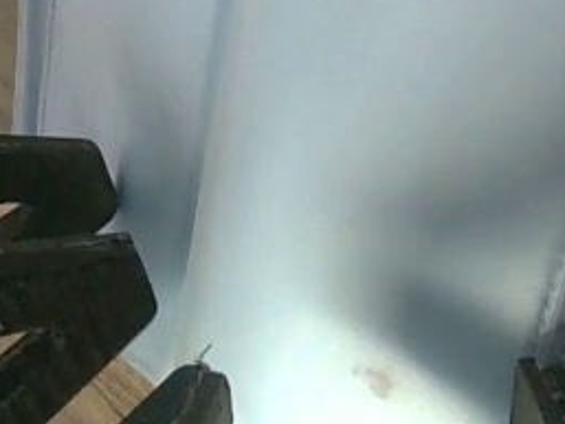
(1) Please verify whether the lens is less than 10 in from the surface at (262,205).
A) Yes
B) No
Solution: A) Yes
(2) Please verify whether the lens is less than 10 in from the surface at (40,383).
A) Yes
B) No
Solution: A) Yes
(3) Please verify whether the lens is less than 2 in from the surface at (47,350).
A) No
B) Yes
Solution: A) No
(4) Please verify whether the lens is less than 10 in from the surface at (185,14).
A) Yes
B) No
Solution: A) Yes
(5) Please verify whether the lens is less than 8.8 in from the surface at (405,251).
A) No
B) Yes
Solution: B) Yes
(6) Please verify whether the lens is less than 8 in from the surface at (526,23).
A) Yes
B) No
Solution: A) Yes
